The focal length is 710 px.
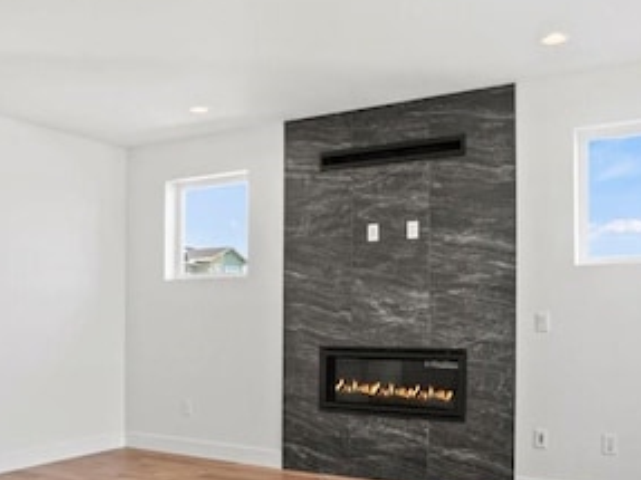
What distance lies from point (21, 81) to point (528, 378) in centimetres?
394

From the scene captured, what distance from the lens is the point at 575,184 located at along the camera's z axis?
4765 mm

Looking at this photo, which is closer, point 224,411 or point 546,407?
point 546,407

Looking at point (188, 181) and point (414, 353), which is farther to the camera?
point (188, 181)

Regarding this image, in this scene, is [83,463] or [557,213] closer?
[557,213]

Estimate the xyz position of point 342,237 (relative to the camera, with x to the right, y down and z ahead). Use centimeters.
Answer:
(17, 0, 557)

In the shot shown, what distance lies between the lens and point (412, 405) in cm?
513

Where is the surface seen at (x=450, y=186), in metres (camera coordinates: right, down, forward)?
(0.91, -0.37, 5.15)

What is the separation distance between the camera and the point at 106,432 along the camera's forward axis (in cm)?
629

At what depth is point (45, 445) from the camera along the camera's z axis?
18.7 feet

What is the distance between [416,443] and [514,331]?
1.07m

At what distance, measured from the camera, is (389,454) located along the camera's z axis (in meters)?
5.15

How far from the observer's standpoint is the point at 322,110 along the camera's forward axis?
5.61 metres

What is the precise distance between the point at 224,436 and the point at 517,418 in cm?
248

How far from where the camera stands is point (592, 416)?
4518 millimetres

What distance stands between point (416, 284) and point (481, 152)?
1.02m

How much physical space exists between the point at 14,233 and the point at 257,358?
2.23 metres

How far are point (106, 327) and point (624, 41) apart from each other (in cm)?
471

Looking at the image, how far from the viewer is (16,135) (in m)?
5.73

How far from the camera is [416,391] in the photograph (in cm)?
513

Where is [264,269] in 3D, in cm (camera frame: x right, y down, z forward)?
(-48, 25, 591)
